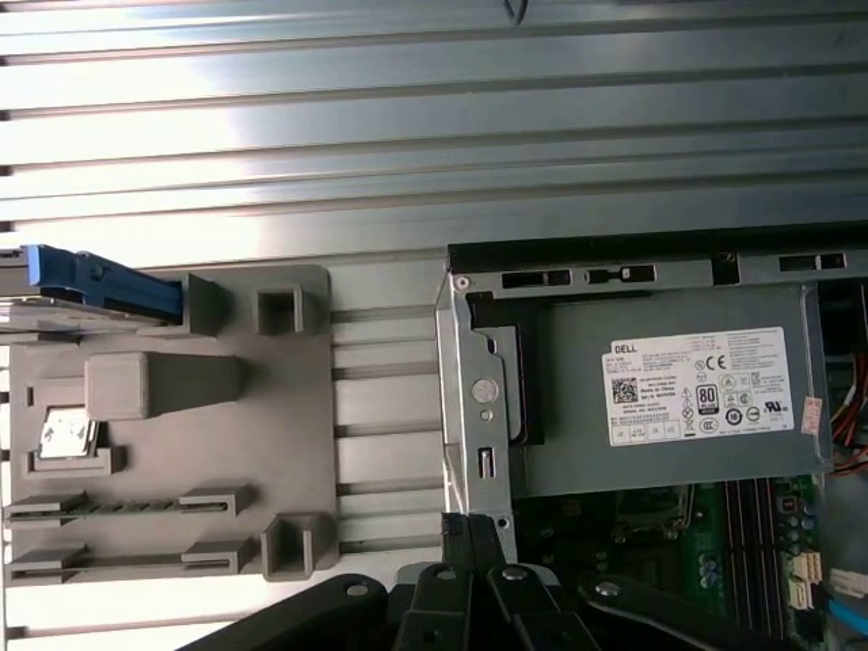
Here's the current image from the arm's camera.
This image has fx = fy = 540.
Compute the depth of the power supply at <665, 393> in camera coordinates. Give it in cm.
21.8 centimeters
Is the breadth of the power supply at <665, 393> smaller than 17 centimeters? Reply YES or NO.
YES
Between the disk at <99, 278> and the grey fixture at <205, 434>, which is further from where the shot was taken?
the grey fixture
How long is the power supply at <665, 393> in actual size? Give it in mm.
118 millimeters
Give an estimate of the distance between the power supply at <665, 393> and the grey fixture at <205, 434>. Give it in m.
0.292 meters
